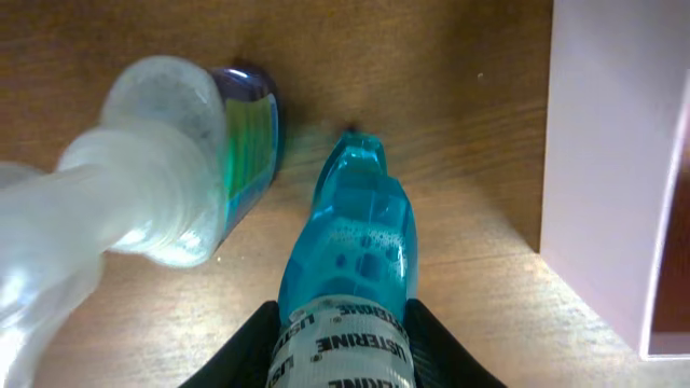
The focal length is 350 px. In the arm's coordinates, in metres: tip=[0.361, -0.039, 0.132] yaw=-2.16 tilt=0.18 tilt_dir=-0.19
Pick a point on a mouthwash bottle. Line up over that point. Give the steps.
Mouthwash bottle: pixel (350, 248)
Where the gripper would land: (359, 185)
Gap right in the image ≈ 0.002 m
Gap up in the image ≈ 0.017 m (measured parallel to the ground, though from here the point appears below the landing spot)
Image right, in the arm's axes = (cos(yaw), sin(yaw)) = (cos(-2.16), sin(-2.16)) = (-0.556, -0.831)
Image up, in the arm's axes = (-sin(yaw), cos(yaw)) = (0.831, -0.556)
Move = gap right × image right + gap up × image up = 0.002 × (-0.556, -0.831) + 0.017 × (0.831, -0.556) = (0.013, -0.011) m
Goal = tip + move = (0.361, -0.039) + (0.013, -0.011) = (0.374, -0.050) m
Distance to move = √(0.013² + (-0.011)²) = 0.017 m
Lined up before moving (within 0.02 m)? 0.017 < 0.02, so yes
